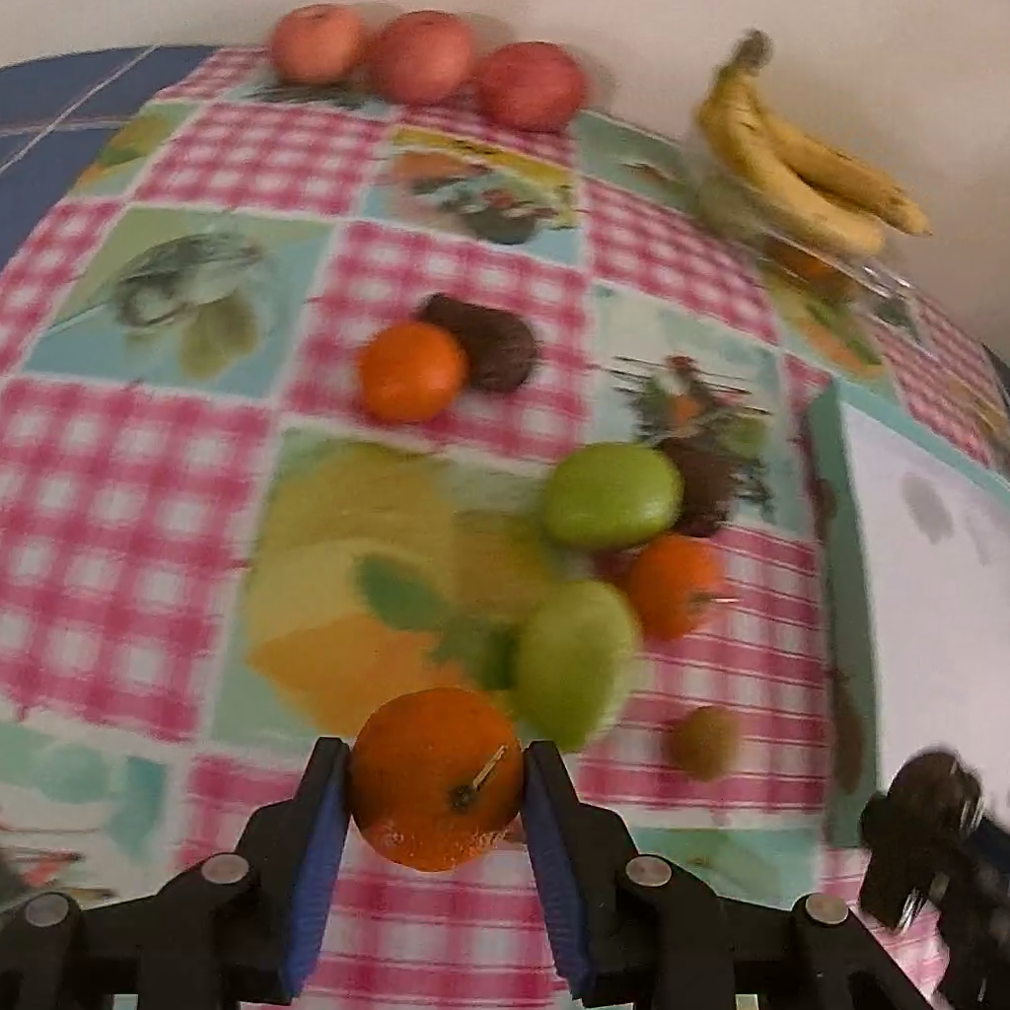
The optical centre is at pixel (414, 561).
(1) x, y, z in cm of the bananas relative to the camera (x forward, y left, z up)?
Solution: 27.4, -25.5, 29.3
